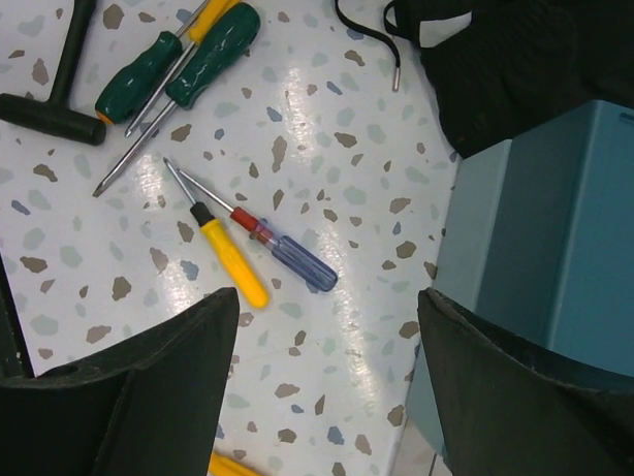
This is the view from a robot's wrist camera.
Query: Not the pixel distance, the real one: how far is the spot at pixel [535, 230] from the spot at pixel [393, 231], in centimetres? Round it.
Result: 14 centimetres.
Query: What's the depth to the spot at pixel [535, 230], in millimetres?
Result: 231 millimetres.
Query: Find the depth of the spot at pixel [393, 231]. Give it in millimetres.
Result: 361 millimetres.
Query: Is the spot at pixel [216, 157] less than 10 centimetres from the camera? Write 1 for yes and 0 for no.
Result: 0
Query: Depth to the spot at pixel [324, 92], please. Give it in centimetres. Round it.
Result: 36 centimetres.
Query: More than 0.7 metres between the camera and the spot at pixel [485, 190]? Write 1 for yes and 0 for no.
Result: 0
